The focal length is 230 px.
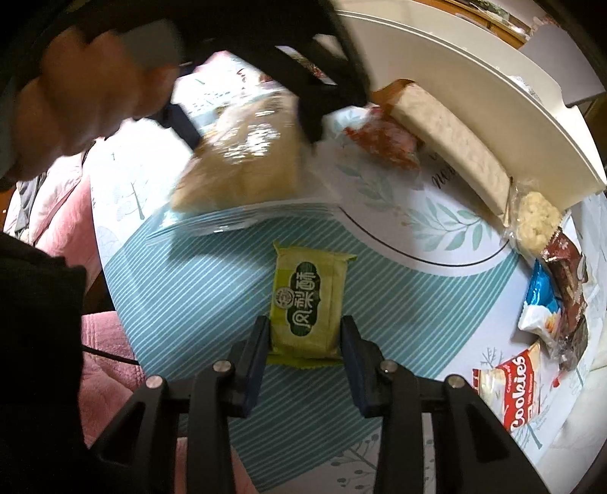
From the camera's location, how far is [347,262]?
5.44 inches

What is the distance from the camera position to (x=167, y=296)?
14.7cm

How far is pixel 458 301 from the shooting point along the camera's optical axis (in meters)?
0.125

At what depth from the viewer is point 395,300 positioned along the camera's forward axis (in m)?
0.131

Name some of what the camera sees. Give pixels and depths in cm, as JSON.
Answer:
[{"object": "patterned teal-and-white bench cover", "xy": [197, 289], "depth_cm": 14.6}]

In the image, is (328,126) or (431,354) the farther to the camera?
(328,126)

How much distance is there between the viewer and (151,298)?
0.148 meters

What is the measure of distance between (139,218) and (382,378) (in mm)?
219

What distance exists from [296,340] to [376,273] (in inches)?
2.41

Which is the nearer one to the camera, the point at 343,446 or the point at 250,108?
the point at 343,446

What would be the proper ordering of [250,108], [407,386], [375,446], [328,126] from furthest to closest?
[328,126], [250,108], [375,446], [407,386]

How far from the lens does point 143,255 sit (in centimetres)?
15.9

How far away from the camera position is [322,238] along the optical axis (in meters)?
0.146

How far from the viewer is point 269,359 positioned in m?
0.121

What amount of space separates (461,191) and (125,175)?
0.329 meters

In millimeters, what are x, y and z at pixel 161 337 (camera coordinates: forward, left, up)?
(140, 104, -54)

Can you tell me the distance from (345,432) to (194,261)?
0.496 feet

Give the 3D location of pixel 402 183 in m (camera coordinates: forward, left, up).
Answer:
(0.150, -0.070, 0.057)
